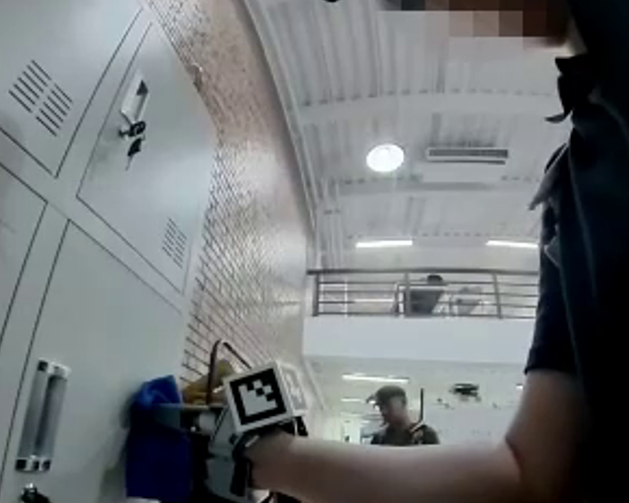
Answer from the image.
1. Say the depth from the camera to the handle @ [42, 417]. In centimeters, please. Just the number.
19.1
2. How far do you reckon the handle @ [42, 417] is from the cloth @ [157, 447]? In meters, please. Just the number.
0.180
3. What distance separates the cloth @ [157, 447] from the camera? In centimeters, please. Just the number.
32.8
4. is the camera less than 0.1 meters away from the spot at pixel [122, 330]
no
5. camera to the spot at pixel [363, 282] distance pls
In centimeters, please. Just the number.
586.2
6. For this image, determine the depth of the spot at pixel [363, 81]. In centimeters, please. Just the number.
464.8
